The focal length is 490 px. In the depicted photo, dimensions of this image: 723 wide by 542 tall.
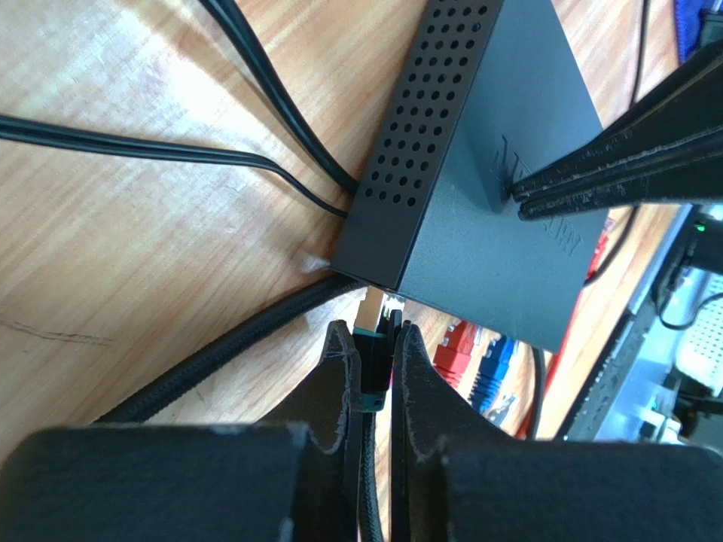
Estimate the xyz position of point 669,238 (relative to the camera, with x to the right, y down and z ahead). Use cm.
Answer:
(34.1, -3.6, 52.5)

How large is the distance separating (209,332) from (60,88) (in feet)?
0.207

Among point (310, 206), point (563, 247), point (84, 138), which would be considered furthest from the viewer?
point (563, 247)

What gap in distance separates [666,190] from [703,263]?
0.548m

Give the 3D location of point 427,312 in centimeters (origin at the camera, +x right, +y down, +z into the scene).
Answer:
(2.7, 1.7, 19.8)

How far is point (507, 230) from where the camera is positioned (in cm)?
16.0

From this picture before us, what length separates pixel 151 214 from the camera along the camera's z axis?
0.345 ft

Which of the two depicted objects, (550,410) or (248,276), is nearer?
(248,276)

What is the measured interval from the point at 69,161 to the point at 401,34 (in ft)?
0.309

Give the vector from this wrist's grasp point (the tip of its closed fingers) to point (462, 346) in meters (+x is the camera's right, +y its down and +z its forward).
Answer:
(0.032, 0.008, 0.033)

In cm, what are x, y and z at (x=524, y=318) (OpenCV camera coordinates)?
(6.4, 1.9, 19.0)

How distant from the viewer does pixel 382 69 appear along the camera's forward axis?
139 millimetres

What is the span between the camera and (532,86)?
148mm

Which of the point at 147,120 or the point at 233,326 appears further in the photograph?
the point at 233,326

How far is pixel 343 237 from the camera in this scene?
14.1 centimetres

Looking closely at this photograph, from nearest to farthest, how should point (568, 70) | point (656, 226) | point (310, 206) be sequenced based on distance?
point (310, 206) → point (568, 70) → point (656, 226)

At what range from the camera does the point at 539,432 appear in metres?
0.398

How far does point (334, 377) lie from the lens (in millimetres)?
99

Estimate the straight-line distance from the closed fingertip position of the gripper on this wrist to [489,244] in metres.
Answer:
0.045

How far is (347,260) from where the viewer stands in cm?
13.7

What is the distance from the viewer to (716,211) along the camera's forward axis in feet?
1.871

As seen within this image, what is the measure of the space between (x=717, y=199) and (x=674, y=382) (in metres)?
1.026

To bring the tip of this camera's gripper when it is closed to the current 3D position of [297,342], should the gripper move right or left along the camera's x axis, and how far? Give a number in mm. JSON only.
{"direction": "left", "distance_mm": 25}

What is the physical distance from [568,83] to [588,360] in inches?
13.51

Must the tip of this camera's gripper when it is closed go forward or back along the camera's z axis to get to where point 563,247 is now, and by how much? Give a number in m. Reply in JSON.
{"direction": "forward", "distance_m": 0.052}

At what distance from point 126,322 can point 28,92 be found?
49mm

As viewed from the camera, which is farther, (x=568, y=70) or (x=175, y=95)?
(x=568, y=70)
